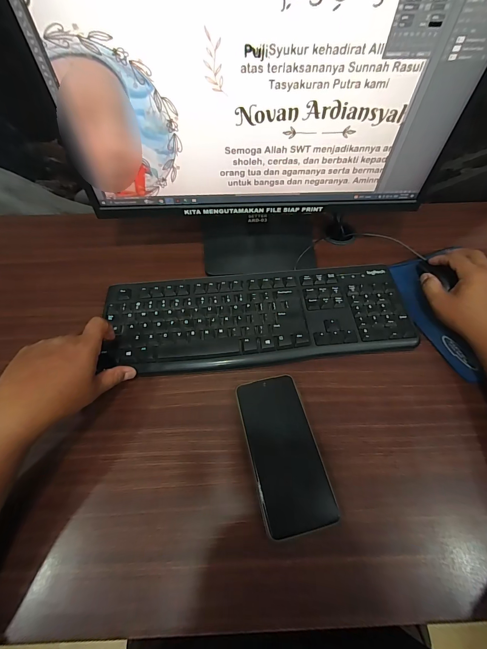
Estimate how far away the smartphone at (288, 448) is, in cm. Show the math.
Edge pixels: (267, 379), (306, 533)
Real span across the line of sight ≈ 18.1 cm
Span in the image = √((306 - 267)² + (533 - 379)²) = 159 px
Focal length ≈ 290 px
Distance = focal length · real span / span in the image = 290 · 18.1 / 159 = 33.0 cm
